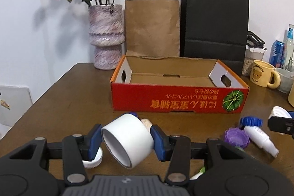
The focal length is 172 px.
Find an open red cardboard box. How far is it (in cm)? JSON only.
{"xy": [177, 102], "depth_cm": 36.7}
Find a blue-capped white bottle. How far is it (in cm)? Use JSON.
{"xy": [259, 135], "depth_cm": 24.9}
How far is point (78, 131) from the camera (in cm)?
32.6
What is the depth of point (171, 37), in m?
0.60
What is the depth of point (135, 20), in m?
0.61
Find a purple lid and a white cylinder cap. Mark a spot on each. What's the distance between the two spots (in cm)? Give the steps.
Purple lid: at (236, 137), depth ≈ 26.3 cm
White cylinder cap: at (128, 140), depth ≈ 12.1 cm
Offset in the image plane ≈ 21.1 cm
Depth offset = 26.3 - 12.1 = 14.2 cm
Total distance = √(offset in the image plane² + depth offset²) = √(21.1² + 14.2²) = 25.4 cm
